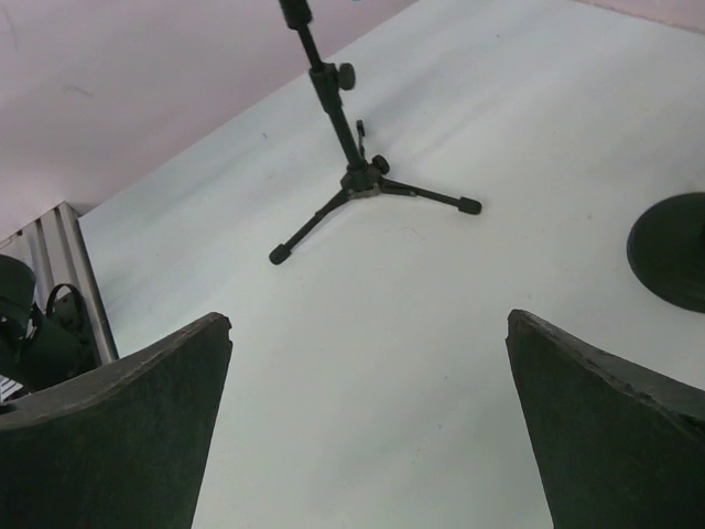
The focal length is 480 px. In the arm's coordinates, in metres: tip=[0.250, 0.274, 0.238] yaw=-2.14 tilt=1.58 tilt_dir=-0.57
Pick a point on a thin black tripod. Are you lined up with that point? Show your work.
Thin black tripod: pixel (364, 182)
Spot straight below the gripper: (466, 499)
Error right in the picture ≈ -0.061 m
Error up in the picture ≈ 0.290 m
Picture right, in the arm's axes = (cos(yaw), sin(yaw)) = (cos(-2.14), sin(-2.14)) = (-0.539, -0.842)
Picture up, in the arm's axes = (-sin(yaw), cos(yaw)) = (0.842, -0.539)
Move = error right × picture right + error up × picture up = -0.061 × (-0.539, -0.842) + 0.290 × (0.842, -0.539) = (0.277, -0.105) m
Target = tip + move = (0.250, 0.274) + (0.277, -0.105) = (0.527, 0.169) m
Length of the move = √(0.277² + (-0.105)²) = 0.296 m
Lined up (within 0.02 m)? 0.296 ≥ 0.02, so no
